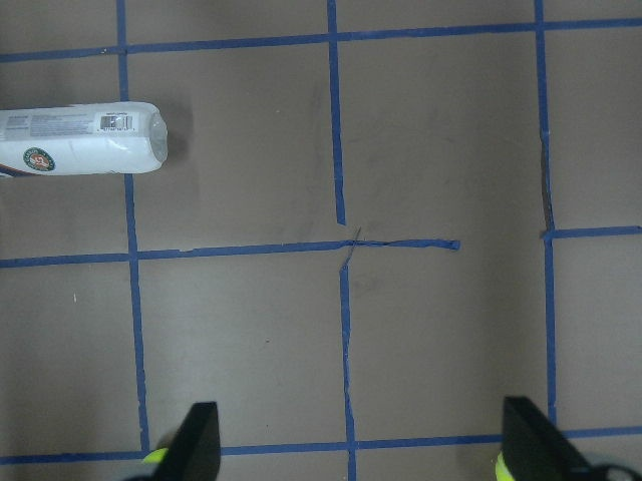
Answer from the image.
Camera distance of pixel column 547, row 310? 54.3 cm
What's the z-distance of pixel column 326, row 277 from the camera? 54.4 cm
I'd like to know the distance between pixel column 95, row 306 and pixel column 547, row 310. 52.9 cm
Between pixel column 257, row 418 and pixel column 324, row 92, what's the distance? 39.0 cm
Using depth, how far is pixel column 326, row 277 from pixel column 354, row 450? 20.9 cm
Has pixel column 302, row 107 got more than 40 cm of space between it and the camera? Yes
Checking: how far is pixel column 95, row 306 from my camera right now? 54.8 cm
